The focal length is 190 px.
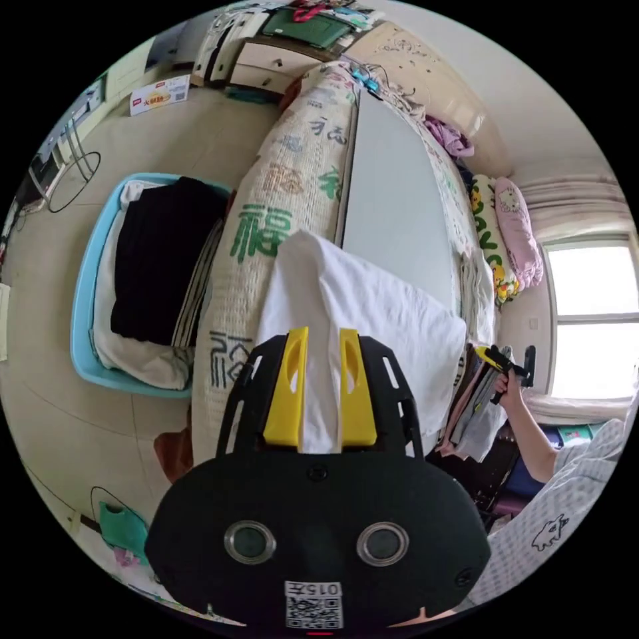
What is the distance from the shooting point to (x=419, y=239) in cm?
36.2

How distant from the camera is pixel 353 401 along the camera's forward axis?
73 mm

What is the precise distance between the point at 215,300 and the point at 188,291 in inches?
7.25

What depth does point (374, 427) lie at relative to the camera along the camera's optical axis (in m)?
0.063

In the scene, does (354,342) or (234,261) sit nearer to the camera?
(354,342)

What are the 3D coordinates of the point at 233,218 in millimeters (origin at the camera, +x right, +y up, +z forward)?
(-118, 144, 212)

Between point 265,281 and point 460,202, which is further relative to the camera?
point 460,202

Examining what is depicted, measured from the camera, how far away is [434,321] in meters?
0.365

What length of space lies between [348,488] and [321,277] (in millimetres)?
206

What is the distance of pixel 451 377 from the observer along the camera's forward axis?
411 mm

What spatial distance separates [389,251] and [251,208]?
0.777 feet

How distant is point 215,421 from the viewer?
0.179 m

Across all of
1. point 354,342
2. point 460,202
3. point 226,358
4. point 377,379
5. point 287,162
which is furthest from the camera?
point 460,202

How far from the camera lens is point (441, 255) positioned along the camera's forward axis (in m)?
0.422

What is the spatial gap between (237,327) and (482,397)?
62.9 cm

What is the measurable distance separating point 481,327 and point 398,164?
1.858 ft

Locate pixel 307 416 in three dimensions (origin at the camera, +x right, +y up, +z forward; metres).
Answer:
(-0.016, -0.111, 0.213)

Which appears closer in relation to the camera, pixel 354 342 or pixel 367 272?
pixel 354 342

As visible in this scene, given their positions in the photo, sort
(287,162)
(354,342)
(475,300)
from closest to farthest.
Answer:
(354,342), (287,162), (475,300)

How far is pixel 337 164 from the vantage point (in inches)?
10.92

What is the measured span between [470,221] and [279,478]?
1240mm

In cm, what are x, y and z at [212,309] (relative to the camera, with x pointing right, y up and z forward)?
(-12.5, 1.8, 19.5)

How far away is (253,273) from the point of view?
20.3 centimetres
